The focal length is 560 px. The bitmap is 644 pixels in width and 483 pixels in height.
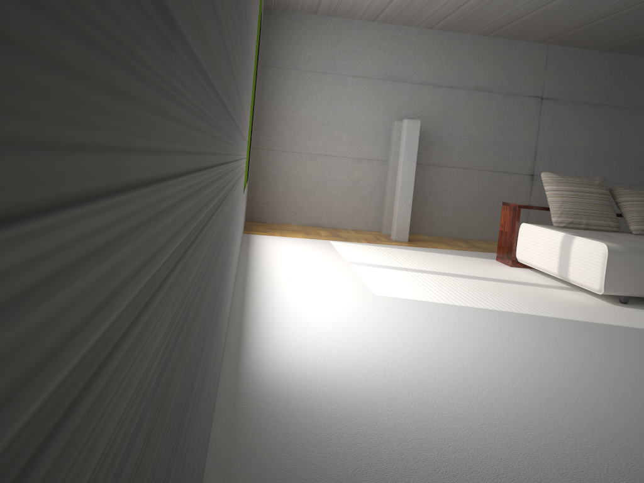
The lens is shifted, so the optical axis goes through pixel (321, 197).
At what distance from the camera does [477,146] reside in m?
8.66

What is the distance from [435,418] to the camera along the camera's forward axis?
7.39 feet

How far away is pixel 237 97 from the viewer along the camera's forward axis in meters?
1.76

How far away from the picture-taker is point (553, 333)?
371 centimetres

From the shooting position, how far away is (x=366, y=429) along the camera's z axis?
2.10 m

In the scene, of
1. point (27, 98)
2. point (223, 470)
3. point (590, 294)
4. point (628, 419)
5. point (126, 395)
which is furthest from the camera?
point (590, 294)

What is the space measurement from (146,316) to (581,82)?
9.55 meters

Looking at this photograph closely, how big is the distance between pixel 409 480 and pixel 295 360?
1064 mm

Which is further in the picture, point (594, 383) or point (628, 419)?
point (594, 383)

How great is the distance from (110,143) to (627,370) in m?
3.48

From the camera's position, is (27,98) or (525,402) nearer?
(27,98)

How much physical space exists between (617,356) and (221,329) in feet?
8.12

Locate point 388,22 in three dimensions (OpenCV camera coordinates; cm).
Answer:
(99, -260, 831)

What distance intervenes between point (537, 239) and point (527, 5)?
9.87 ft

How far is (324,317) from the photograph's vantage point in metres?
3.56

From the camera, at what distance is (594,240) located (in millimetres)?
4972

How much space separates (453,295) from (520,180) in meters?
4.81

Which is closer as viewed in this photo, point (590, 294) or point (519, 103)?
point (590, 294)

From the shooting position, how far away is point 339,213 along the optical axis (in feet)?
27.8

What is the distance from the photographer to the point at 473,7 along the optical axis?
7.14 metres

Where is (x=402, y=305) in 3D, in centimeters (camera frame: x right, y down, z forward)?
(59, 79, 405)

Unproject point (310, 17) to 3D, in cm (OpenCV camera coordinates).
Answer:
(-16, -266, 821)

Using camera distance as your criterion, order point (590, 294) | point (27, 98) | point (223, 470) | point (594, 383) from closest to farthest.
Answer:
1. point (27, 98)
2. point (223, 470)
3. point (594, 383)
4. point (590, 294)
